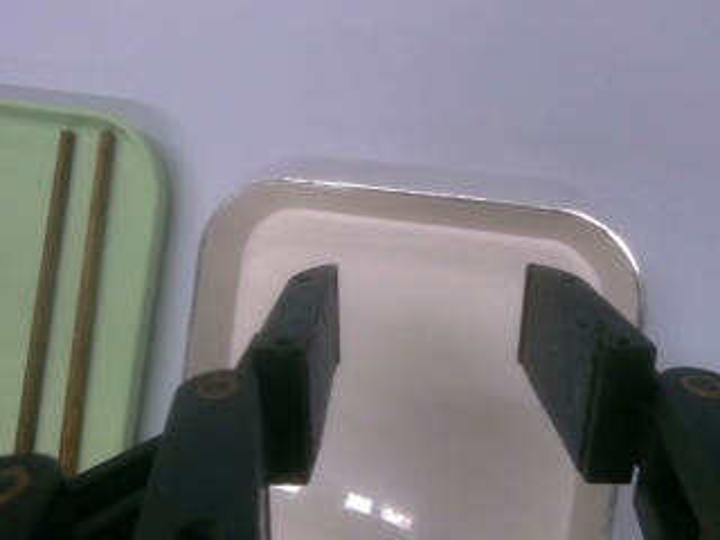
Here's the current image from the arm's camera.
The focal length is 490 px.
### In the actual world, the surface at (484, 219) is how far from the surface at (633, 86), in cm?
6.7 cm

### Please report the distance between the lens and the surface at (410, 381). (in cm)
17.6 cm

### Of the surface at (7, 426) and the surface at (453, 167), which is a longer way from the camera?
the surface at (7, 426)

### how far away is the surface at (633, 86) from the camera in this shot
(in cm)
16.0 cm

### Does the camera see the surface at (687, 514) from a shorter distance than the surface at (484, 219)? Yes or no?
yes

### What depth does the camera see the surface at (577, 93) at, in cm?
16.5 cm

